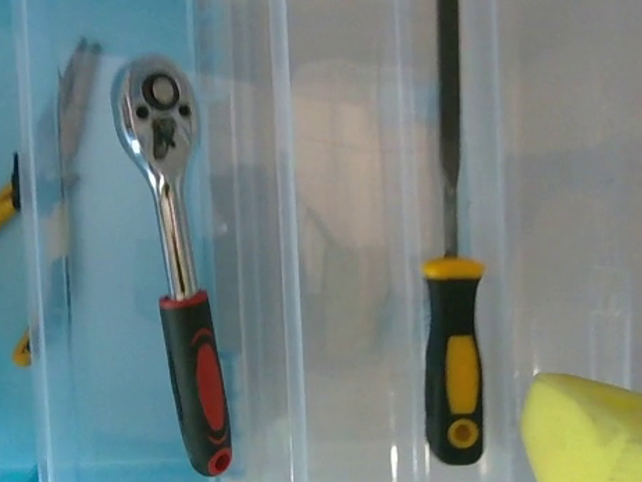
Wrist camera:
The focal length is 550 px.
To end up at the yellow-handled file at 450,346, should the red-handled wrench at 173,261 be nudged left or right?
right
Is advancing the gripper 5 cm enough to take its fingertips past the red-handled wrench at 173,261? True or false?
False.
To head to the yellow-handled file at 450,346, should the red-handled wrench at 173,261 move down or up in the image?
down
